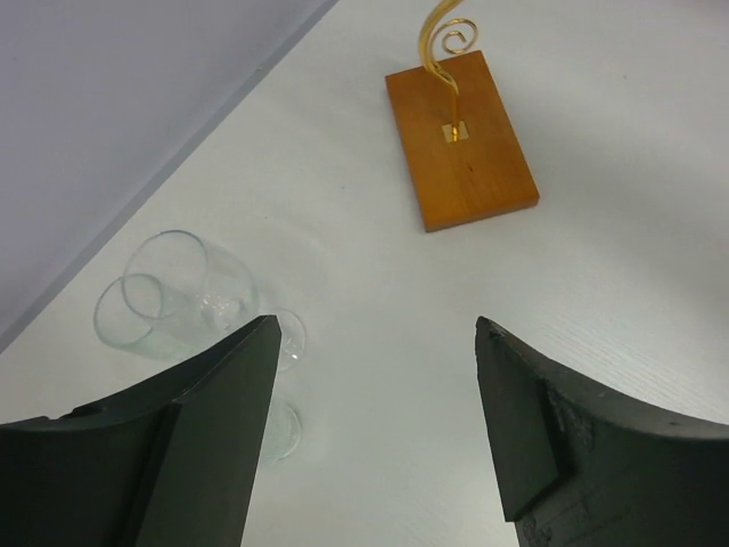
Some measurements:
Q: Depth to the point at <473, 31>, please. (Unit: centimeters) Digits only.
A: 56.7
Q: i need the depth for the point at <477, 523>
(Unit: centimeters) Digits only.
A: 37.4
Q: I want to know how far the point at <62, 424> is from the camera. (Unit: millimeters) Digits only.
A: 63
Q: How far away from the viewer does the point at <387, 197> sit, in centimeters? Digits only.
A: 50.2
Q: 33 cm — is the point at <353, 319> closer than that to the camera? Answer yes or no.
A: no
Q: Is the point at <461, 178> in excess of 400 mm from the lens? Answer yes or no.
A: yes
